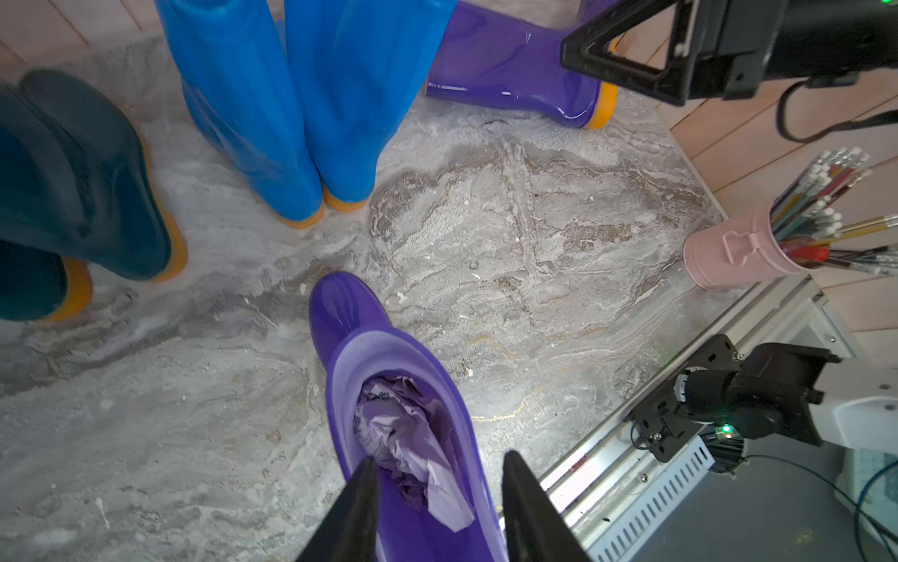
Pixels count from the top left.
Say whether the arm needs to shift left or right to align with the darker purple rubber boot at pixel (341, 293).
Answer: left
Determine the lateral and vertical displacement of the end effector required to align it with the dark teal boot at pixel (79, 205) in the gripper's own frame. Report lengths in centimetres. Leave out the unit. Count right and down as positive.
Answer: -27, -3
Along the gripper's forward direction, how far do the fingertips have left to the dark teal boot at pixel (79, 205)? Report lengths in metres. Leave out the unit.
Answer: 0.17
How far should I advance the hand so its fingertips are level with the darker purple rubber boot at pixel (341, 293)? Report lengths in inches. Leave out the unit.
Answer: 9
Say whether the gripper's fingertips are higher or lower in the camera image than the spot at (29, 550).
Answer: higher
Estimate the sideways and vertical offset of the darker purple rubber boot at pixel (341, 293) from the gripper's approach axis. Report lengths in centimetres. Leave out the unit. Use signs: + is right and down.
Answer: -11, 7
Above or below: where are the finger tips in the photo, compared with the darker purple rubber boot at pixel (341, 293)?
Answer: below
